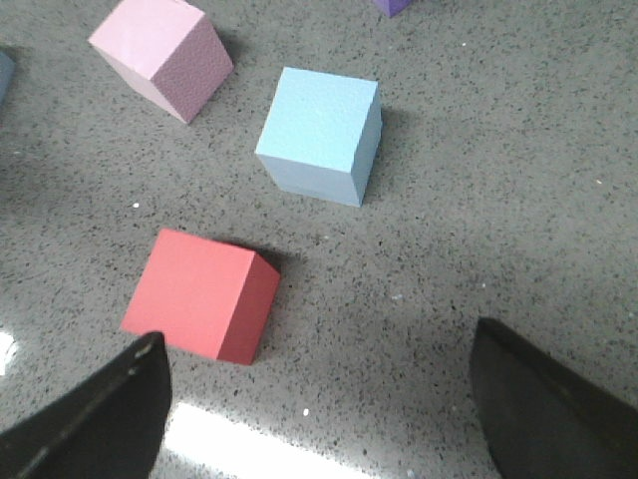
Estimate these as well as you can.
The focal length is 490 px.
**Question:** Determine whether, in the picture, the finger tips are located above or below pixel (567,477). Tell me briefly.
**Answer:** The finger tips appear above pixel (567,477) in the picture.

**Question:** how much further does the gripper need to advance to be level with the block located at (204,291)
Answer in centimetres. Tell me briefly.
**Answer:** 14.3 centimetres more.

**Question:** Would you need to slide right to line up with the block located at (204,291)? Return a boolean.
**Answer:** false

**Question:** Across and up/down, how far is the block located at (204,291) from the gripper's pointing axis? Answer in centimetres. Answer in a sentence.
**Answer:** It's 6.5 centimetres left and 5.7 centimetres down.

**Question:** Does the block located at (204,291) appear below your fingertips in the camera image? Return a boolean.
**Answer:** False.

